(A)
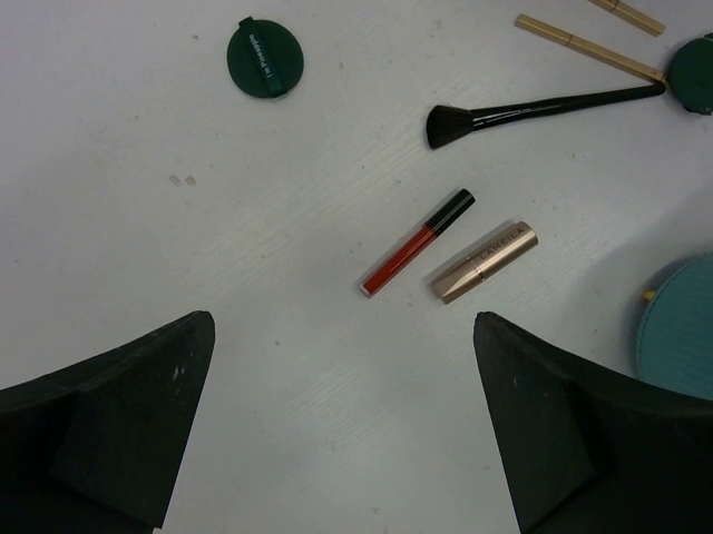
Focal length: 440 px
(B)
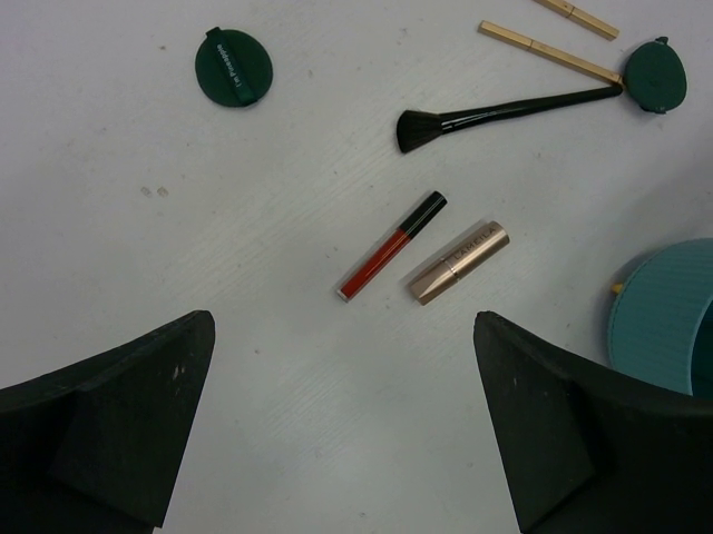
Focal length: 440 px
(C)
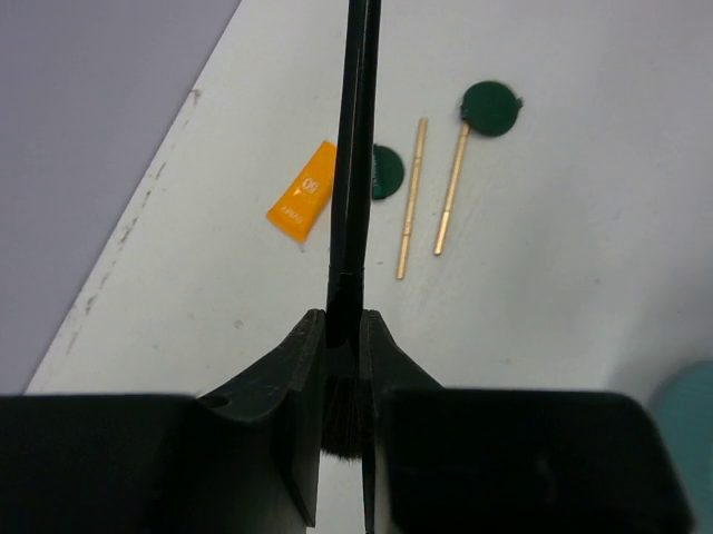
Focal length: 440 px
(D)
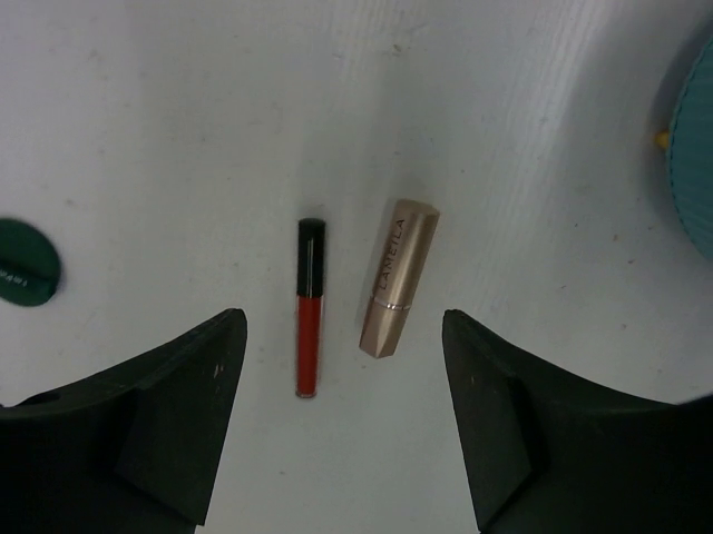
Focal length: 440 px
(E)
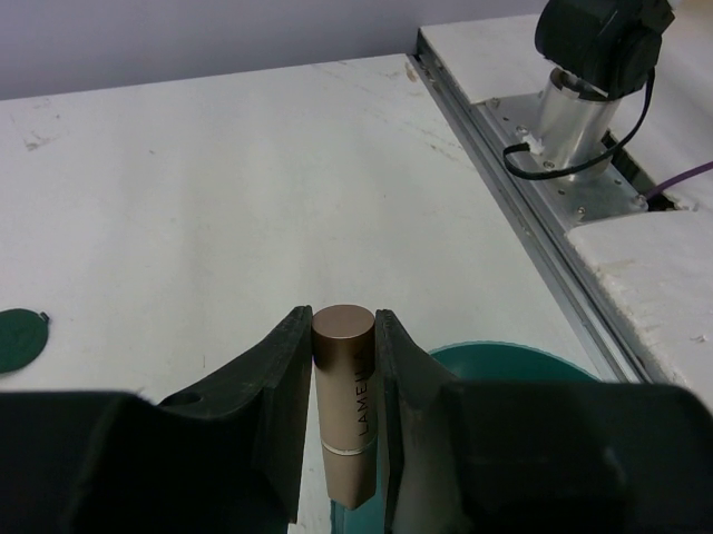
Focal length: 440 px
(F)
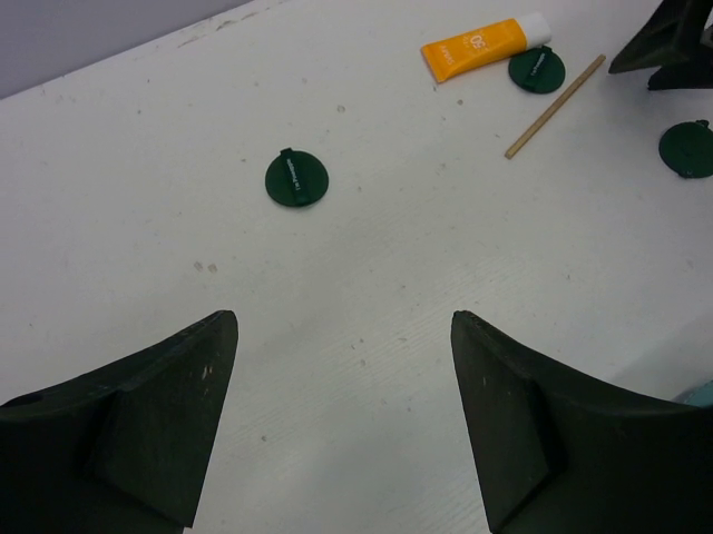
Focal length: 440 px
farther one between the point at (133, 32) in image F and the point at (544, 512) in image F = the point at (133, 32) in image F
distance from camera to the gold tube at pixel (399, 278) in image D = 0.205 meters
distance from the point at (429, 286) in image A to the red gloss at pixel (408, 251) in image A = 0.033 meters
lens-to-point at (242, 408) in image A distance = 0.328 meters
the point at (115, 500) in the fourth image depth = 0.074 meters
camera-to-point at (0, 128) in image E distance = 0.471 meters
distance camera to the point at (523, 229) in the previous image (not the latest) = 0.390 meters
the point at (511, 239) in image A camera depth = 0.304 meters
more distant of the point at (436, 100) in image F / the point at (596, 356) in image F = the point at (436, 100) in image F
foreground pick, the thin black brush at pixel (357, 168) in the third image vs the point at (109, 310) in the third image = the thin black brush at pixel (357, 168) in the third image
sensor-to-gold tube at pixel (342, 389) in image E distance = 0.138 meters
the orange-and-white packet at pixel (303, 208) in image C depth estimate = 0.395 meters
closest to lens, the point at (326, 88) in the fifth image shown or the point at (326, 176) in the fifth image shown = the point at (326, 176) in the fifth image shown
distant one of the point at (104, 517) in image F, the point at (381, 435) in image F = the point at (381, 435) in image F
